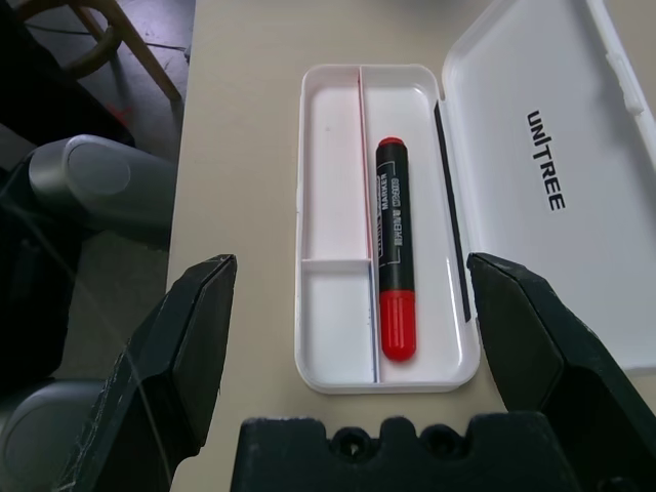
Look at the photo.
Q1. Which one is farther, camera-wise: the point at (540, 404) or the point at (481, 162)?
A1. point at (481, 162)

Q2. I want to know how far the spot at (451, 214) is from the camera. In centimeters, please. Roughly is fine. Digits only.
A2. 22

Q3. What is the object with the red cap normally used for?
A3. It is normally used for writing or drawing bold marks on surfaces.

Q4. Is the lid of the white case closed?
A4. No, the lid is swung open to the right.

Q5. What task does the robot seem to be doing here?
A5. Putting away or taking out a marker

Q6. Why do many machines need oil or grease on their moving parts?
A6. Lubrication reduces friction, so the parts move smoothly and wear out more slowly.

